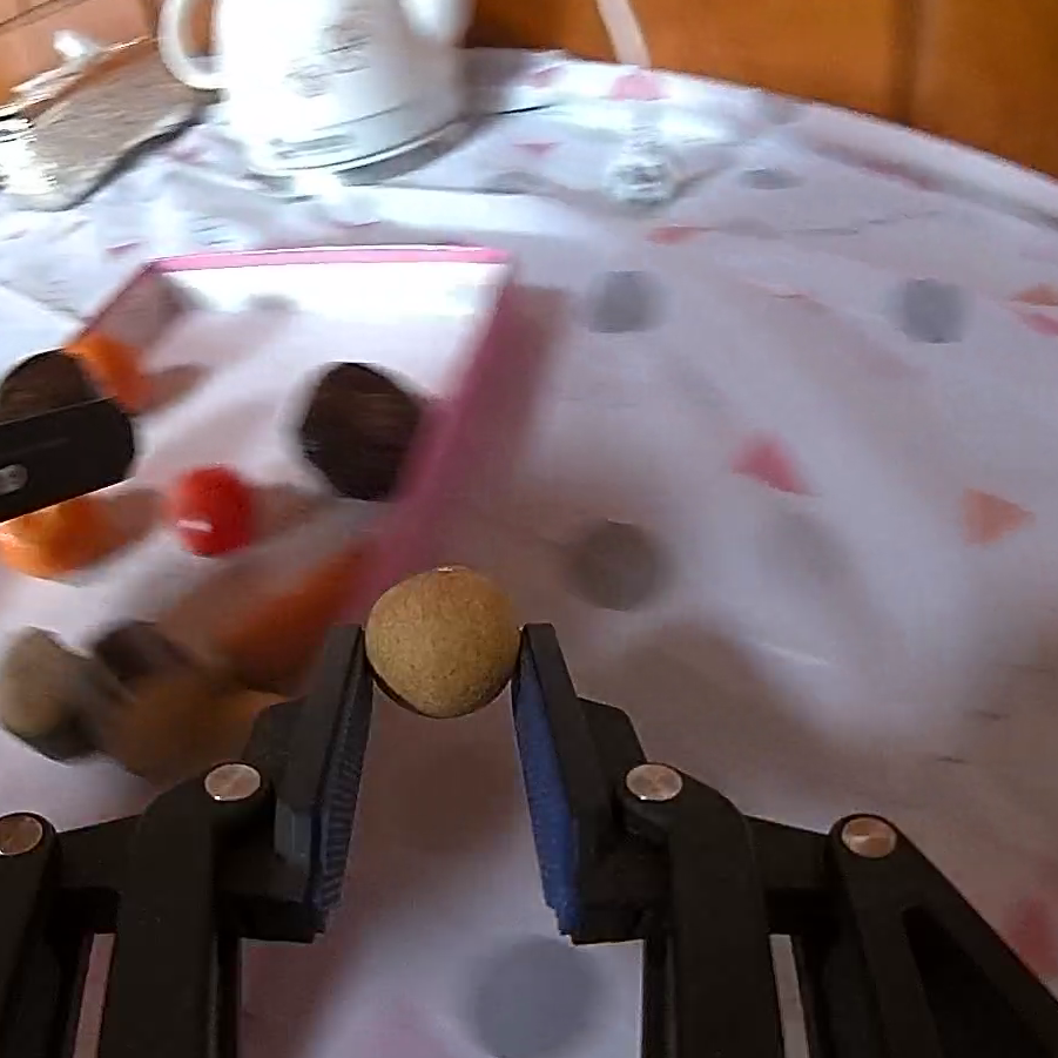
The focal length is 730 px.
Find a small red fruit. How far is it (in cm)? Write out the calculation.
Position in the image: (210, 510)
Opposite edges: (210, 466), (210, 557)
Apparent size = 557 - 466 = 91 px
Physical size ≈ 2.8 cm
Distance = focal length * physical size / apparent size = 730 * 2.8 / 91 = 22.5 cm
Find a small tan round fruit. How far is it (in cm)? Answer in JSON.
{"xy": [439, 638], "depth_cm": 10.9}
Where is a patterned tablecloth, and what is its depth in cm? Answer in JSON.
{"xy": [983, 453], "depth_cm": 20.5}
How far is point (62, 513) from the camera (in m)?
0.216
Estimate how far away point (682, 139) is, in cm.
38.7
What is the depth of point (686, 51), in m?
0.394
